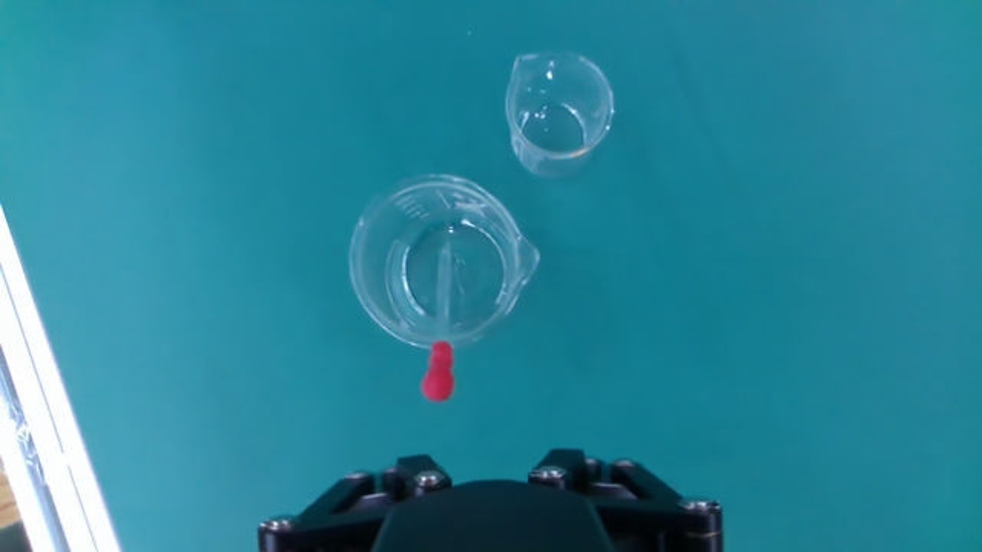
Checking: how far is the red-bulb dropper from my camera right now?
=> 304 millimetres
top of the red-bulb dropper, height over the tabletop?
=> 152 millimetres
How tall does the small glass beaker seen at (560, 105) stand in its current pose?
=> 69 millimetres
